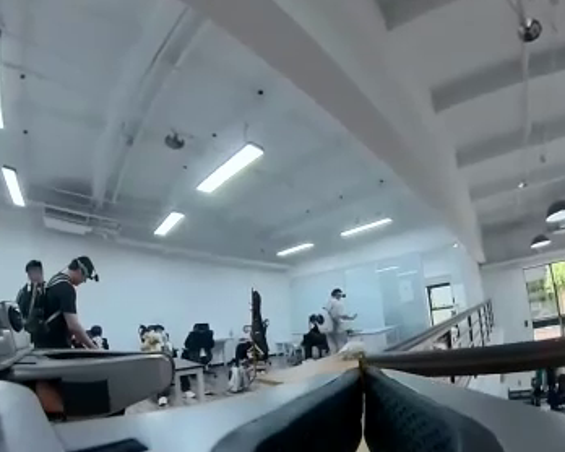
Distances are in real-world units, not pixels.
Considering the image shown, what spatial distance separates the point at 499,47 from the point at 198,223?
6524 millimetres

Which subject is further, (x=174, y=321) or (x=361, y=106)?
(x=174, y=321)

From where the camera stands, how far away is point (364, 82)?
114.1 centimetres

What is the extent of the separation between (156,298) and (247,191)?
3.091 metres

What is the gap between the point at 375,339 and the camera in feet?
14.368

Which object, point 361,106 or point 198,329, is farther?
point 198,329

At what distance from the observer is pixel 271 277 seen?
692.4 cm

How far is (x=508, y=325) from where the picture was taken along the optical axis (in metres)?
3.750

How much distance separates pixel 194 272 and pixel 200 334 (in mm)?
1503

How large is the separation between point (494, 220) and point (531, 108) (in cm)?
337.0

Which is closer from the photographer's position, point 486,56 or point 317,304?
point 486,56

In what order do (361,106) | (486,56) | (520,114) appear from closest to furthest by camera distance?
1. (361,106)
2. (486,56)
3. (520,114)

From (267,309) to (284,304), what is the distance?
0.535m

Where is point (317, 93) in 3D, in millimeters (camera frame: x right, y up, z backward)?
(133, 625, -1101)

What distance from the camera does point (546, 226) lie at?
362.8cm

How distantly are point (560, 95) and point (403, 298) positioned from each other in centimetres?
479.9

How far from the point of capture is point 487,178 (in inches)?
147.42

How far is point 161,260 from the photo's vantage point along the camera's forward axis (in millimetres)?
5735

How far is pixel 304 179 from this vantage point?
15.714 ft

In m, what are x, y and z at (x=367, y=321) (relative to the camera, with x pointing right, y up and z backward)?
(1.837, -2.161, -5.023)

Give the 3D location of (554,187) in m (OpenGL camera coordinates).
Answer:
(5.679, 1.063, -3.154)

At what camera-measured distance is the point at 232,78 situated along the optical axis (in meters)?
2.713

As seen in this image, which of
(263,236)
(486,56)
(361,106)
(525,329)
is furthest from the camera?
(263,236)
